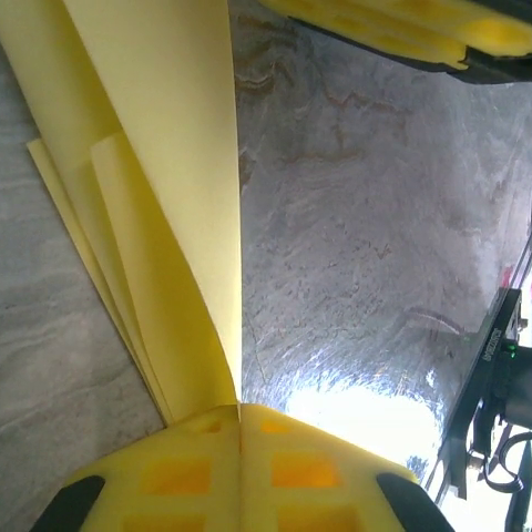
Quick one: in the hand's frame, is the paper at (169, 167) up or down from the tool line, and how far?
5.5 cm up
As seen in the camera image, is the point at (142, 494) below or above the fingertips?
Below
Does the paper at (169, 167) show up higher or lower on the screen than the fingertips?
Higher
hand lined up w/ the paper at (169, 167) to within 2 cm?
No
